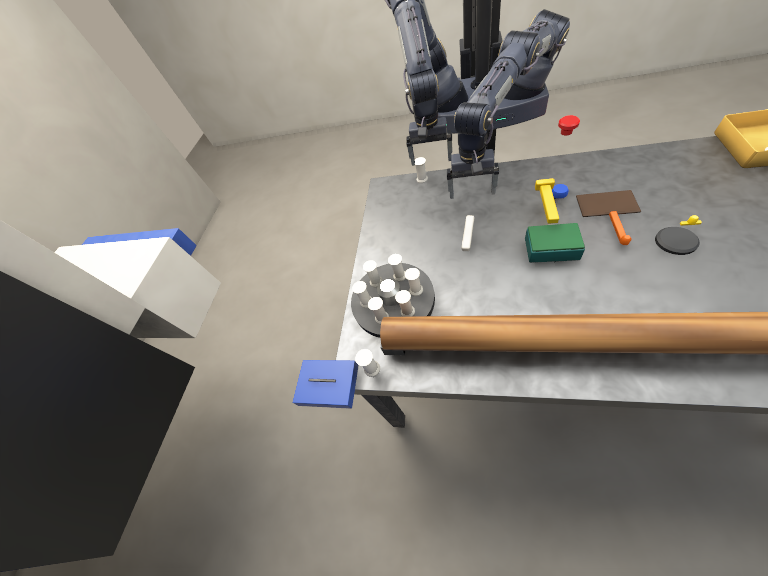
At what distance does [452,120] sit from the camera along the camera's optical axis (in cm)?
125.2

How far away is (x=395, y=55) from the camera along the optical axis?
2.572 meters

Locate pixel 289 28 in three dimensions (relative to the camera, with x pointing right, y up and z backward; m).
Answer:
(-0.744, 2.042, -2.493)

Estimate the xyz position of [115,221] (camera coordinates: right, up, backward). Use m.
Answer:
(-1.665, 0.412, -1.964)

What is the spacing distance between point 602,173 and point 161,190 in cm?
265.0

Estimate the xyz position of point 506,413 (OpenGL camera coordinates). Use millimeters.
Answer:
(540, -554, -1397)

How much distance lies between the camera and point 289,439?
154.4cm

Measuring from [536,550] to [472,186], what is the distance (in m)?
1.341

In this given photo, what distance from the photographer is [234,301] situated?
213.1 centimetres

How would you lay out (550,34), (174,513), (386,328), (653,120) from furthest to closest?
(653,120) > (174,513) > (550,34) > (386,328)

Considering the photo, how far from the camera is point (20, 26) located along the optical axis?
1.565m

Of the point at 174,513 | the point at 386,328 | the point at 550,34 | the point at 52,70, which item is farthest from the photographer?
the point at 52,70

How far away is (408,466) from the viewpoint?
1368 mm

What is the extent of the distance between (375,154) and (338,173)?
1.180ft

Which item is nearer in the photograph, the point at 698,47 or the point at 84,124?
the point at 84,124

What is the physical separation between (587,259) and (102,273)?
145.6 cm

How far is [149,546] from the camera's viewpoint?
4.656 ft

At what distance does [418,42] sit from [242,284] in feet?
6.066

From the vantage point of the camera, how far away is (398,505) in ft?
4.260

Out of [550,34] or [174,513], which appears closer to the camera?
[550,34]

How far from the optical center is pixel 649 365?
0.737 meters

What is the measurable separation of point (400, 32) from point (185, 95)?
313.5 cm

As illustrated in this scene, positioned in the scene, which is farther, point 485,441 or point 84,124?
point 84,124
